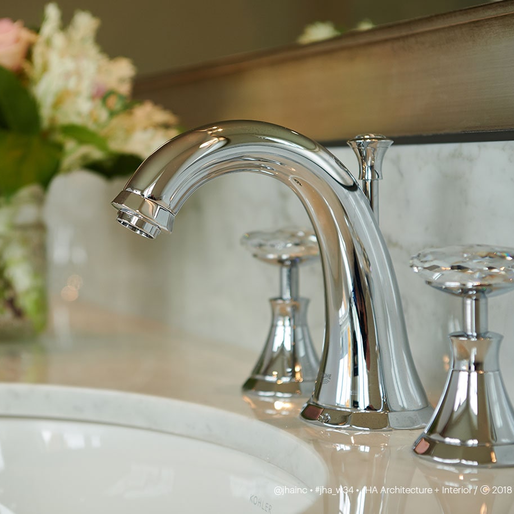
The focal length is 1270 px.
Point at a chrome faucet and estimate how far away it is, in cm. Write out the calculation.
Position in the image: (344, 252)
Endpoints: (198, 128), (428, 418)
Span in pixels = √((428 - 198)² + (418 - 128)²) = 370 px
Physical span ≈ 18.4 cm
Distance from the camera = focal length × physical span / span in pixels = 1270 × 18.4 / 370 = 63.2 cm
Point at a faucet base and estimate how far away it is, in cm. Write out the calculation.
Position in the image: (366, 417)
Endpoints: (301, 416), (428, 419)
Span in pixels = √((428 - 301)² + (419 - 416)²) = 127 px
Physical span ≈ 6.4 cm
Distance from the camera = focal length × physical span / span in pixels = 1270 × 6.4 / 127 = 64.0 cm
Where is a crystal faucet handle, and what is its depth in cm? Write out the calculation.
Position in the image: (476, 361)
Endpoints: (474, 245), (476, 465)
Span in pixels = √((476 - 474)² + (465 - 245)²) = 220 px
Physical span ≈ 10.1 cm
Distance from the camera = focal length × physical span / span in pixels = 1270 × 10.1 / 220 = 58.3 cm
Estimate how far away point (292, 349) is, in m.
0.713
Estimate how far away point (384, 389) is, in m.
0.633
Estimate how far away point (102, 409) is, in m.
0.722
